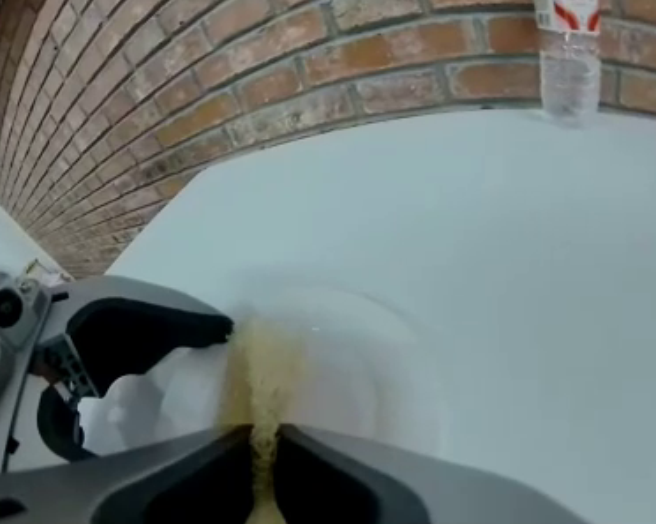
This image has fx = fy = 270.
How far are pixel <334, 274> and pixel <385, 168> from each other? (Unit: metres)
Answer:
0.154
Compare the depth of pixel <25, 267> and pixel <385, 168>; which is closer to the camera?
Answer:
pixel <385, 168>
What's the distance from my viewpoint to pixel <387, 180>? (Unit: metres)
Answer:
0.267
